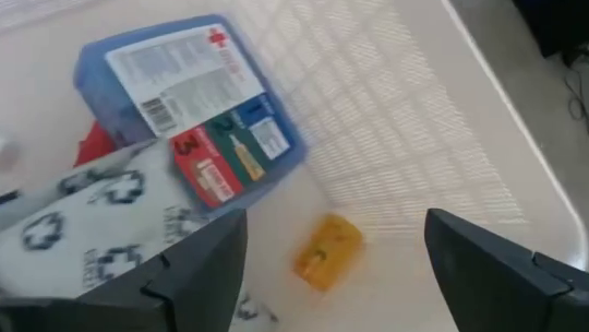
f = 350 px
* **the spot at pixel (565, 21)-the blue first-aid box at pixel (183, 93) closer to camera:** blue first-aid box at pixel (183, 93)
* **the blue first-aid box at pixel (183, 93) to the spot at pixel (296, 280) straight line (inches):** 7.9
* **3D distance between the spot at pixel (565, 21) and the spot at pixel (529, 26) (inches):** 7.0
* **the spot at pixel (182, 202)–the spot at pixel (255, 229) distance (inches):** 4.0
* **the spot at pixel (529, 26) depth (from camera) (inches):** 77.0
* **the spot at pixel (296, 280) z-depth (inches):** 13.6
